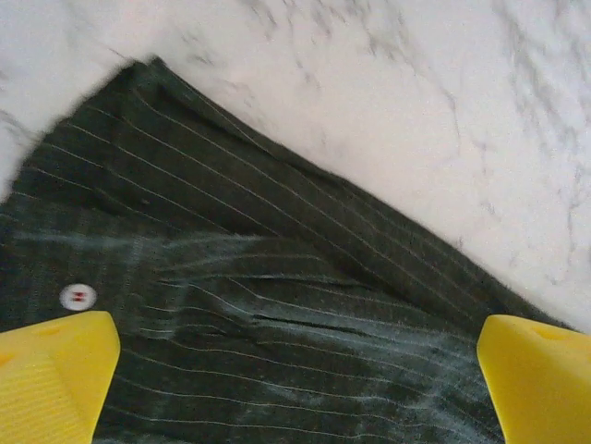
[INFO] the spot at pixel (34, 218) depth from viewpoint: 0.15 m.
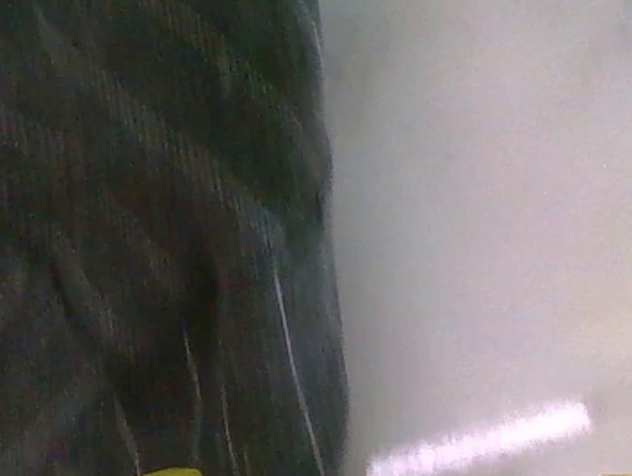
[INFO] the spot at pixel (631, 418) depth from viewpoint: 0.12 m.
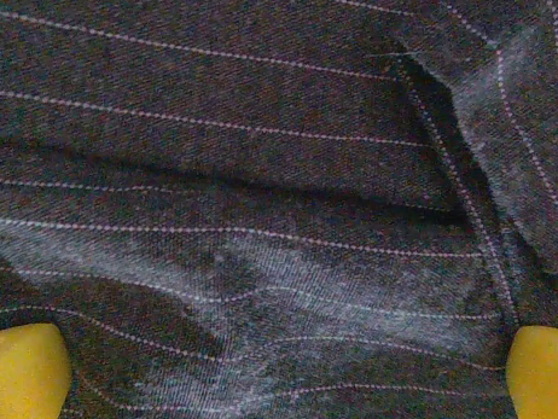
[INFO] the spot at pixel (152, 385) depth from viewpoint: 0.09 m.
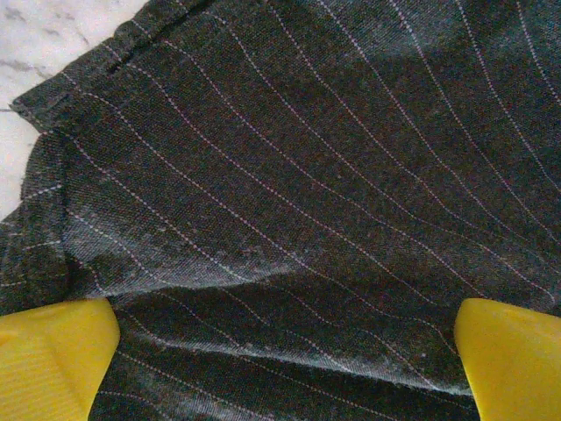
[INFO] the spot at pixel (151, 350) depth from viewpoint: 0.10 m.
